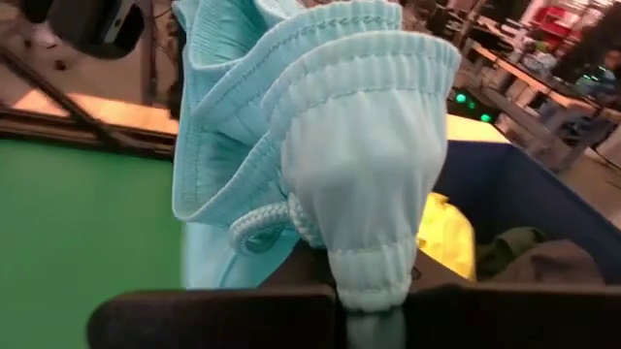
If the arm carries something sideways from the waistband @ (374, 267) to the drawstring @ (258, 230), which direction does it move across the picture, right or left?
left

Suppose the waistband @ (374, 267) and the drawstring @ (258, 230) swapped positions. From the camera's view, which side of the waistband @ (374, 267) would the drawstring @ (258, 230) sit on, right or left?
right

